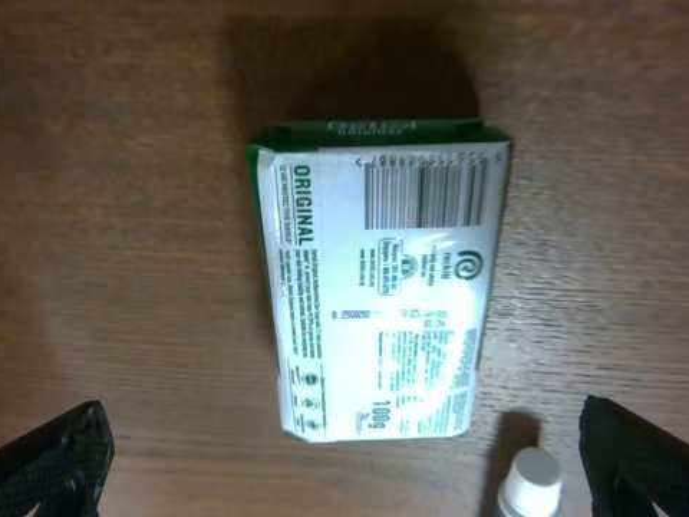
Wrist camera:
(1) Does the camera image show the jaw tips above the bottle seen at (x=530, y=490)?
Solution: Yes.
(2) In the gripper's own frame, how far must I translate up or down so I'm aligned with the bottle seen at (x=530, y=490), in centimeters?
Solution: Move 6.7 centimeters down.
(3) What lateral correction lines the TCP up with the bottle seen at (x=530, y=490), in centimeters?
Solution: Something like 6.7 centimeters right.
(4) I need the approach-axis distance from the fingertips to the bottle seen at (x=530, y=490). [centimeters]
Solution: About 3.9 centimeters, forward only.
